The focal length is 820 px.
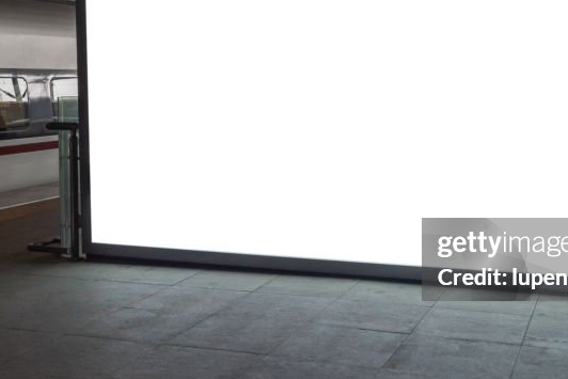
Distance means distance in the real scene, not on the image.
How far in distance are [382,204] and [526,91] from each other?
142 cm

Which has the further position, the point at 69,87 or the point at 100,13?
the point at 69,87

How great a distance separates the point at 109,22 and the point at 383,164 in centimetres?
279

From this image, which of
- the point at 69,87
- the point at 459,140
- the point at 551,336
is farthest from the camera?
the point at 69,87

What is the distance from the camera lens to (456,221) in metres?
6.31

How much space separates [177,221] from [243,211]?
65 cm

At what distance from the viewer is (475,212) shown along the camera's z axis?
623 cm

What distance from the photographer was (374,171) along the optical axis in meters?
6.50

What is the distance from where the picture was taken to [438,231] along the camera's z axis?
6.38 meters

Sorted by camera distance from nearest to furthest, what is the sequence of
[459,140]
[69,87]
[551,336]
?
[551,336] → [459,140] → [69,87]

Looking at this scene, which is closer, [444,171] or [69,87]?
[444,171]

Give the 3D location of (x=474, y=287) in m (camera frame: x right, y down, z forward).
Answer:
(1.47, 0.75, 6.35)

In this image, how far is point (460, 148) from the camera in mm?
6224

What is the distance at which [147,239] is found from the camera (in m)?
7.41

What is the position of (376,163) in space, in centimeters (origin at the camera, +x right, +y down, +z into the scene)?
(73, -20, 649)

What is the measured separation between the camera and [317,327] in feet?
18.2

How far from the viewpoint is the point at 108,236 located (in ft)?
24.8

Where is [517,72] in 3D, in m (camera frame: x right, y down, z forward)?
(1.73, -0.87, 6.01)

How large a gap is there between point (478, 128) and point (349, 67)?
1134 mm

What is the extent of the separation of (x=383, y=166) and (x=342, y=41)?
1049 millimetres

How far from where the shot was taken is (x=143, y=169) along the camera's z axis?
24.0 ft

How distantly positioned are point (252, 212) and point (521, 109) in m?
2.38

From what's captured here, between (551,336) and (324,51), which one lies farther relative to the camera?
(324,51)
